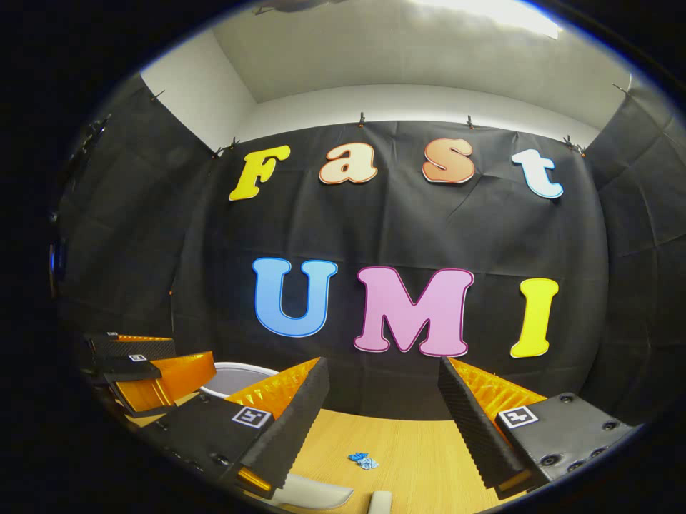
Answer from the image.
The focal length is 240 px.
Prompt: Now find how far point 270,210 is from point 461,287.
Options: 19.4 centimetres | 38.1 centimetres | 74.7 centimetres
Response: 74.7 centimetres

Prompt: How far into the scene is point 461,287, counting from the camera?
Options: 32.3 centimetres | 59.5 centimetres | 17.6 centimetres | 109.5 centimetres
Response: 59.5 centimetres

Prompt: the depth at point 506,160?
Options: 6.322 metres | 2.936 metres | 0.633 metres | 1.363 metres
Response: 0.633 metres

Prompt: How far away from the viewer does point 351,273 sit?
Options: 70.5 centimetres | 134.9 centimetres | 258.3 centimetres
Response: 70.5 centimetres

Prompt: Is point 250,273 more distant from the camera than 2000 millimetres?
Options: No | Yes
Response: No

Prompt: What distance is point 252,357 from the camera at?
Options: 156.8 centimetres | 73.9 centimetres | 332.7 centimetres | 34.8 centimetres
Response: 73.9 centimetres

